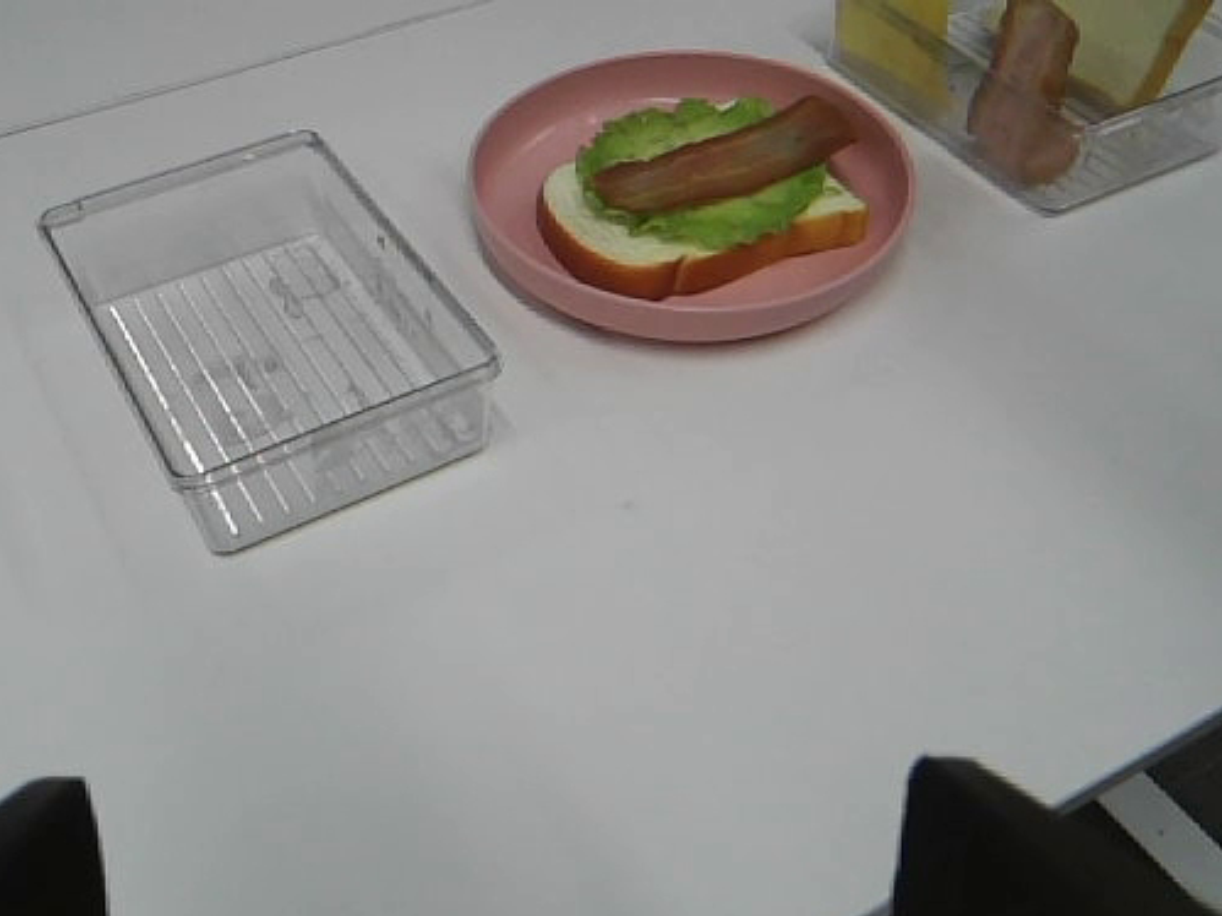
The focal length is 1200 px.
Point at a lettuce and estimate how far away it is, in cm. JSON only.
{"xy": [647, 133], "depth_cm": 59.8}
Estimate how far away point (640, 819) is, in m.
0.39
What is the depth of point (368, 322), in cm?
55.4
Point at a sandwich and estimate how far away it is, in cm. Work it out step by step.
Location: (696, 194)
Endpoints: (539, 231), (823, 164)
Apparent size = √((823 - 539)² + (231 - 164)²) = 292 px
Physical size ≈ 13.6 cm
Distance from the camera = focal length · physical size / apparent size = 1200 · 13.6 / 292 = 55.9 cm
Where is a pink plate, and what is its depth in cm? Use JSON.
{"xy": [537, 133], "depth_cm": 62.6}
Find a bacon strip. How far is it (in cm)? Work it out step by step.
Location: (755, 157)
Endpoints: (611, 204), (847, 120)
Apparent size = √((847 - 611)² + (204 - 120)²) = 251 px
Physical size ≈ 12.3 cm
Distance from the camera = focal length · physical size / apparent size = 1200 · 12.3 / 251 = 58.8 cm
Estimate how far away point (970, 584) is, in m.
0.45
